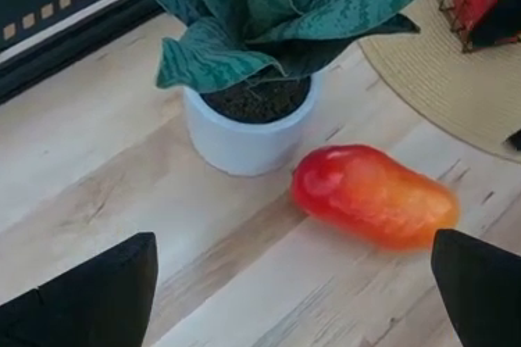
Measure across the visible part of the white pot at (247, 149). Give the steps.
True size: about 8.6 cm
Edges: (190, 135), (305, 122)
Size in pixels = sqrt((305 - 190)^2 + (135 - 122)^2) = 116 px
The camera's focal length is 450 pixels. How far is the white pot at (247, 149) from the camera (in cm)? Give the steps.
Depth = focal length * true size / size in pixels = 450 * 8.6 / 116 = 33.4 cm
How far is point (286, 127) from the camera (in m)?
0.295
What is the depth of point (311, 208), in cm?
31.2
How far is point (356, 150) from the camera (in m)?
0.308
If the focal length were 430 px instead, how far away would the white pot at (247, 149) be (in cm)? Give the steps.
Depth = focal length * true size / size in pixels = 430 * 8.6 / 116 = 31.9 cm
